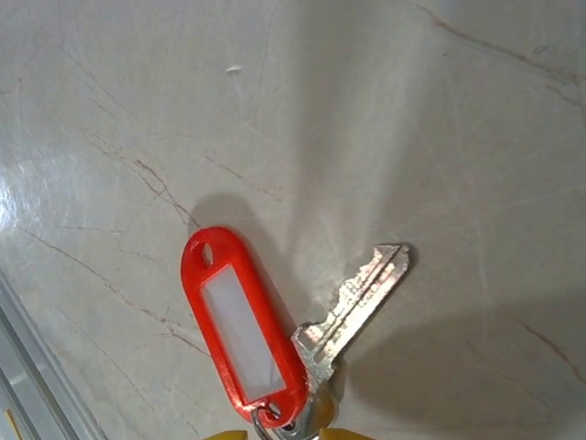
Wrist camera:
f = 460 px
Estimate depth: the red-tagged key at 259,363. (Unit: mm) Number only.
104
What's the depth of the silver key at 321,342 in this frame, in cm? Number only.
9.6
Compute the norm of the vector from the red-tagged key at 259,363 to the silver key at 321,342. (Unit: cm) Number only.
1.7
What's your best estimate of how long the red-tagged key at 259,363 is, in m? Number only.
0.049
